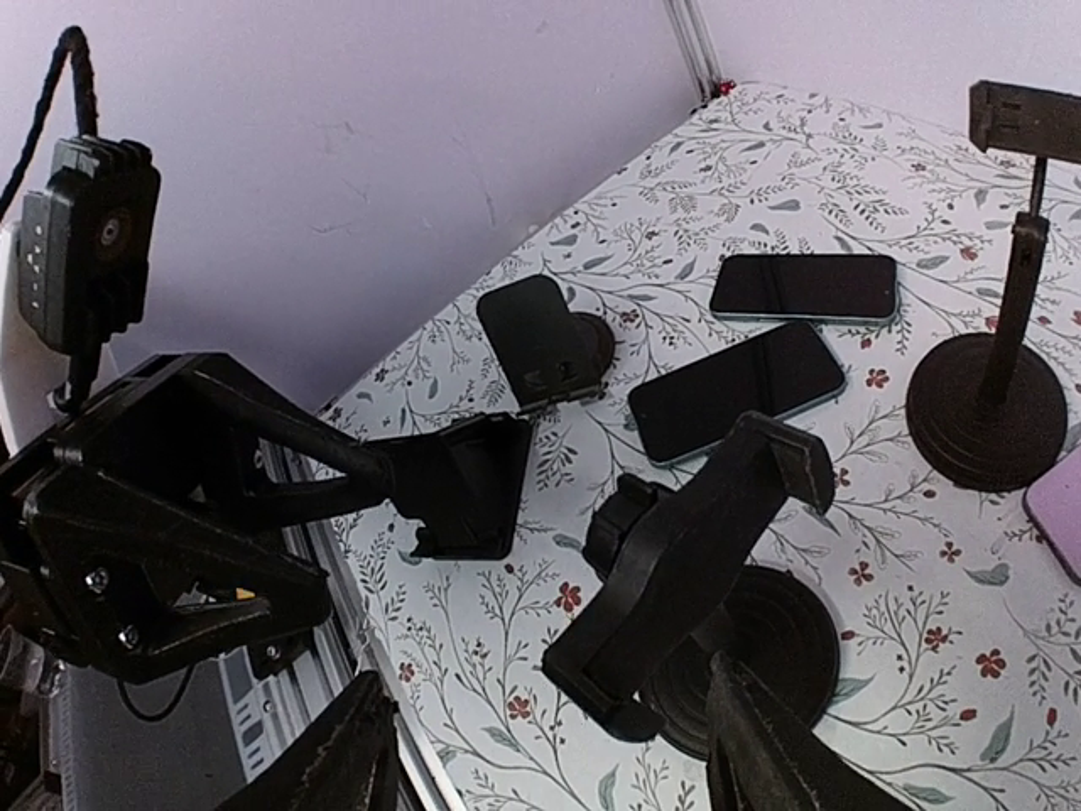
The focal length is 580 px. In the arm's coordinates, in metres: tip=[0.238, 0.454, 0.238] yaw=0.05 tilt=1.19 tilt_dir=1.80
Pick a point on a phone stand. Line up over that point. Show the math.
Phone stand: pixel (985, 409)
Spot straight below the gripper: (583, 709)
Offset right in the picture ≈ 0.196 m
Offset up in the picture ≈ 0.151 m
Picture right, in the arm's axes = (cos(yaw), sin(yaw)) = (cos(0.05), sin(0.05)) = (0.999, 0.050)
Picture up, in the arm's axes = (-sin(yaw), cos(yaw)) = (-0.050, 0.999)
Move = offset right × picture right + offset up × picture up = 0.196 × (0.999, 0.050) + 0.151 × (-0.050, 0.999) = (0.188, 0.161) m
Target = tip + move = (0.238, 0.454) + (0.188, 0.161) = (0.426, 0.615) m
Distance to move = √(0.188² + 0.161²) = 0.248 m
Lined up already (within 0.02 m)? 0.248 ≥ 0.02, so no
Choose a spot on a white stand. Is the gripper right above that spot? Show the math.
White stand: pixel (43, 372)
Spot straight below the gripper: (583, 709)
Offset right in the picture ≈ -0.125 m
Offset up in the picture ≈ 0.068 m
Picture right, in the arm's axes = (cos(yaw), sin(yaw)) = (cos(0.05), sin(0.05)) = (0.999, 0.050)
Picture up, in the arm's axes = (-sin(yaw), cos(yaw)) = (-0.050, 0.999)
Move = offset right × picture right + offset up × picture up = -0.125 × (0.999, 0.050) + 0.068 × (-0.050, 0.999) = (-0.128, 0.062) m
Target = tip + move = (0.238, 0.454) + (-0.128, 0.062) = (0.110, 0.516) m
Distance to move = √((-0.128)² + 0.062²) = 0.142 m
Lined up (within 0.02 m)? 0.142 ≥ 0.02, so no
